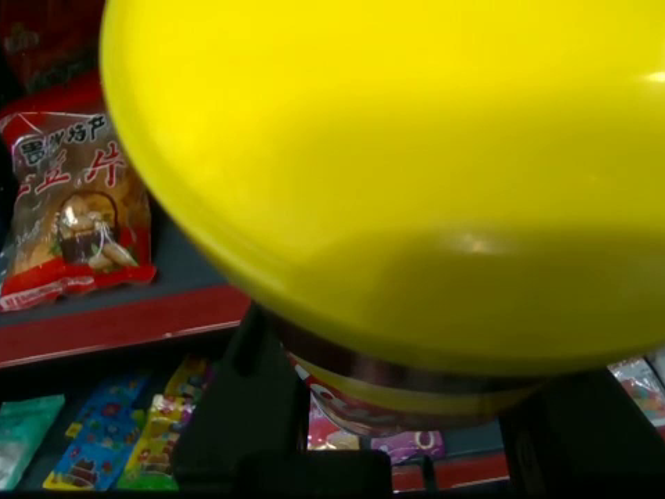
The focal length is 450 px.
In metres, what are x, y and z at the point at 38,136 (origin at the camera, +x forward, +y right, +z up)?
(0.523, -0.325, 0.125)

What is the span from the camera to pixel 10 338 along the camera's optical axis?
0.466 metres

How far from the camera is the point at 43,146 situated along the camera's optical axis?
51.7cm

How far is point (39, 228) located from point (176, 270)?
0.516ft

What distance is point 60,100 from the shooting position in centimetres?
52.8

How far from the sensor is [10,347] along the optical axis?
465 mm

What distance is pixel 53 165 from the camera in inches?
19.59

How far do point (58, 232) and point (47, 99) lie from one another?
0.570ft

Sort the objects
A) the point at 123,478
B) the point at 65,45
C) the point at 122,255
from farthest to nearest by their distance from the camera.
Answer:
1. the point at 123,478
2. the point at 65,45
3. the point at 122,255

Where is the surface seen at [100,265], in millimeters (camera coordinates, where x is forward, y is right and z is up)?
(451, -223, -16)

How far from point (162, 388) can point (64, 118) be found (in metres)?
0.524

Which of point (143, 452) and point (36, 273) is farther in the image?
point (143, 452)

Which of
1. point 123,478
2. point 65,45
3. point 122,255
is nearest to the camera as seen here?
point 122,255

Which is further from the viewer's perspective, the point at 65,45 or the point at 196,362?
the point at 196,362

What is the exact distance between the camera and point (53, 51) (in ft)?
1.879

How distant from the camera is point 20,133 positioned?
53.2 centimetres

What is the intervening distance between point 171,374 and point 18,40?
1.901ft

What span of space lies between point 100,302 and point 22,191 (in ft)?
0.568

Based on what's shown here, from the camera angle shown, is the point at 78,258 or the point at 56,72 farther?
the point at 56,72

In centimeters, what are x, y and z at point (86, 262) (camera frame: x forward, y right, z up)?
(45.3, -23.8, -1.3)

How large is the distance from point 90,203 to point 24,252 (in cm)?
9.2

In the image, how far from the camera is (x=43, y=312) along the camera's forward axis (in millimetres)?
469

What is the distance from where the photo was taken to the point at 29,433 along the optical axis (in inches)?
34.13
